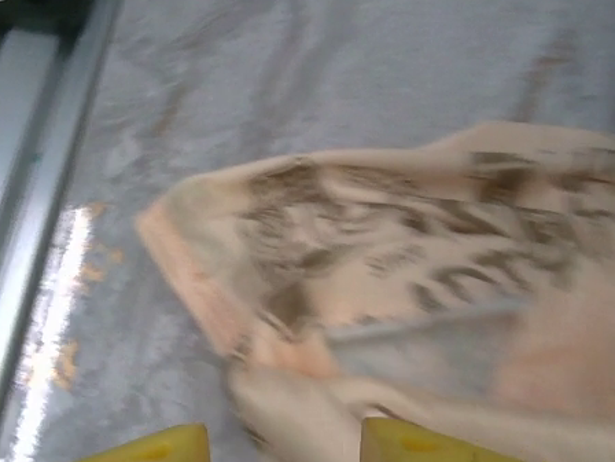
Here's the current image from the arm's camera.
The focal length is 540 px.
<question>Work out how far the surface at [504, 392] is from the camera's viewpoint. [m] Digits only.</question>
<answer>0.174</answer>
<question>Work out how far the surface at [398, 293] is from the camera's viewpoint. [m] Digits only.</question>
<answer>0.173</answer>
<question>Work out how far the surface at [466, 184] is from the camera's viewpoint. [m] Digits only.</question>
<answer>0.216</answer>
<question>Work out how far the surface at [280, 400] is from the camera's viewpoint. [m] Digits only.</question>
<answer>0.142</answer>
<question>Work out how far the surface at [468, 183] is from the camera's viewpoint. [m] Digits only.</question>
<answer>0.216</answer>
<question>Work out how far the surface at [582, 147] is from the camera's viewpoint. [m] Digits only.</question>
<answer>0.241</answer>
